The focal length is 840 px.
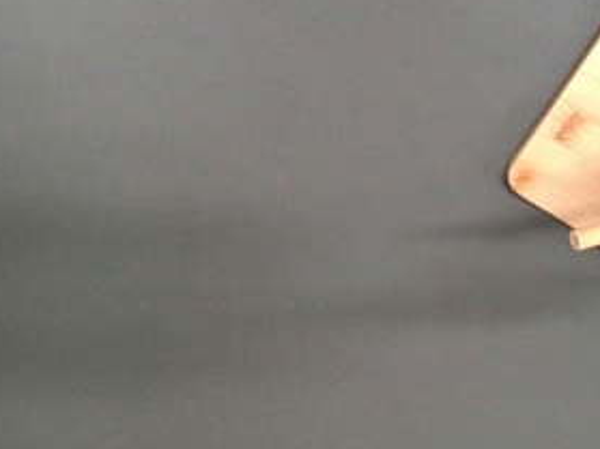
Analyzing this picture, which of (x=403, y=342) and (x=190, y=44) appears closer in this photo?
(x=190, y=44)

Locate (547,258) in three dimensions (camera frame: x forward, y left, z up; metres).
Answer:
(0.558, -0.168, -0.023)

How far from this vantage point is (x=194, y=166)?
1.868 ft

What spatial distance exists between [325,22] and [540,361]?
277 millimetres

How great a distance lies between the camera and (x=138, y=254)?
592 millimetres

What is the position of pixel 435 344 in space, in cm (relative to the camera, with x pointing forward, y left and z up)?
(58.4, -9.6, -8.5)

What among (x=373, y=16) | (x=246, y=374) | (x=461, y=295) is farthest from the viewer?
(x=246, y=374)

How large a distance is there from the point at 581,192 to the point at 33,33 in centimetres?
37.3

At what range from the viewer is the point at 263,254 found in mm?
581

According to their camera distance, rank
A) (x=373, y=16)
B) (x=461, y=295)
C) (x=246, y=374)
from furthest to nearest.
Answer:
(x=246, y=374) > (x=461, y=295) > (x=373, y=16)

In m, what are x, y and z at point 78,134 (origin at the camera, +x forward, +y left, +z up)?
(0.573, 0.150, 0.061)

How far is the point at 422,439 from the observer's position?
60.7 cm

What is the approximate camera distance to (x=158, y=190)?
0.58m

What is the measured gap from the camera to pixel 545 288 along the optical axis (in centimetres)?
56.4

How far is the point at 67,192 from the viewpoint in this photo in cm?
58.6

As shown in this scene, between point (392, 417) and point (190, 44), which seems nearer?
point (190, 44)

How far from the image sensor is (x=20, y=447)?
25.59 inches

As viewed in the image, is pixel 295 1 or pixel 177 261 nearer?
pixel 295 1

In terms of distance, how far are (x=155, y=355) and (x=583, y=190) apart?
0.32 meters

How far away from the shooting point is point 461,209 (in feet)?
1.82

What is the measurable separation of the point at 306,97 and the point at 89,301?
218 mm

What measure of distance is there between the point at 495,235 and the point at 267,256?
0.514ft

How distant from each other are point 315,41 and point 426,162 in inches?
4.20
